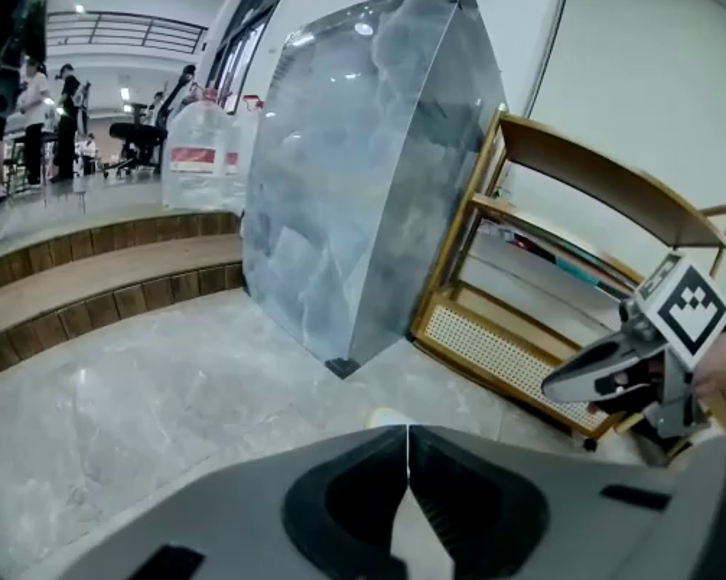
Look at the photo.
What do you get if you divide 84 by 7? Dividing 84 by 7 gives 12.
Please tell me the depth of pixel 303,243 as seen from the camera. (Unit: inches) ~18.5 inches
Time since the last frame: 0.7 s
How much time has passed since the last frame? 0.7 s have passed since the last frame.
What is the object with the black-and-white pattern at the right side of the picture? It is a gripper with a square black-and-white marker on it.
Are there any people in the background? Yes, there are.
Does the grey stone pillar at pixel 360,178 lie farther from the camera than pixel 556,273? no
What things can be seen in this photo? There is a shiny grey block-like pillar, a wooden-framed shelf, large clear plastic bottles, wood-edged steps, a second gripper with a black-and-white marker, and some people in the background.
Calculate the distance from the grey stone pillar at pixel 360,178 to pixel 482,387. (Unit: inches) ~24.2 inches
